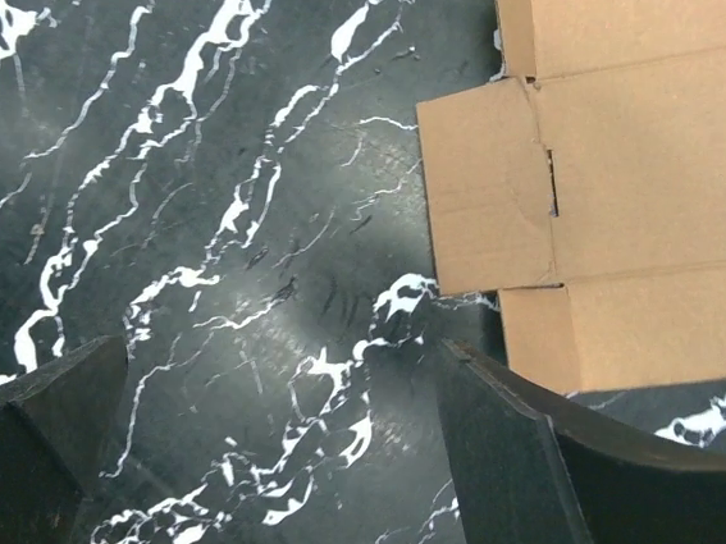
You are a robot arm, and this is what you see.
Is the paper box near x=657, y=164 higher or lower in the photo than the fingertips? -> higher
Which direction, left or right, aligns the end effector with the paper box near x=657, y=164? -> right
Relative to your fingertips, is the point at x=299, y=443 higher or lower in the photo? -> lower
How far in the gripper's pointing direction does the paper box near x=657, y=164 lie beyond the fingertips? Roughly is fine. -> 109mm
